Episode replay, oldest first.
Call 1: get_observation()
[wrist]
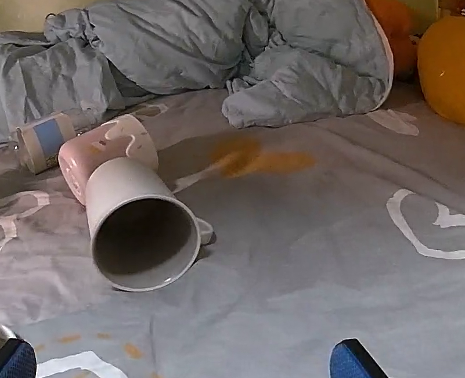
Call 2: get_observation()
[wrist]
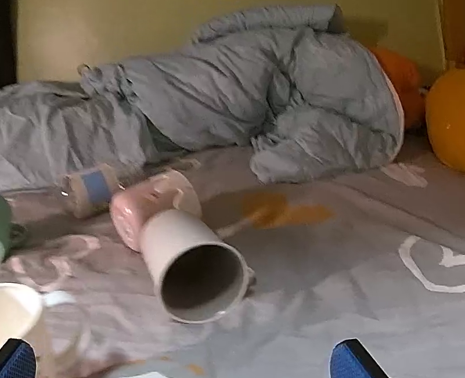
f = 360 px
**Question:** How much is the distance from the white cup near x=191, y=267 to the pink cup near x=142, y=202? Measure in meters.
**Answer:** 0.099 m

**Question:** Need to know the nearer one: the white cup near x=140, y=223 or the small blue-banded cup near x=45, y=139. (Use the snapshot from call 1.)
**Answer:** The white cup

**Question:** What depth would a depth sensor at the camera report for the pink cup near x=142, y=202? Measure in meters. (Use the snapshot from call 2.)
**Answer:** 0.415 m

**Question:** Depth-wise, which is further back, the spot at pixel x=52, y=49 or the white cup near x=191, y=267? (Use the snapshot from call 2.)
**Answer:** The spot at pixel x=52, y=49

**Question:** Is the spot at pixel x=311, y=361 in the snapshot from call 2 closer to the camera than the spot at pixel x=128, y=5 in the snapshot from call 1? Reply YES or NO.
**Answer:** YES

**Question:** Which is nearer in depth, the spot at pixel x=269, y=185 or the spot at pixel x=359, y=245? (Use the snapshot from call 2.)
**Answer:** The spot at pixel x=359, y=245

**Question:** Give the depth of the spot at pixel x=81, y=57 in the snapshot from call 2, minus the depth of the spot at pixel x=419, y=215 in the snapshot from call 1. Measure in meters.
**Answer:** 0.668 m

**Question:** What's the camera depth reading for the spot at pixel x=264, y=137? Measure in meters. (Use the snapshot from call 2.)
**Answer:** 0.864 m

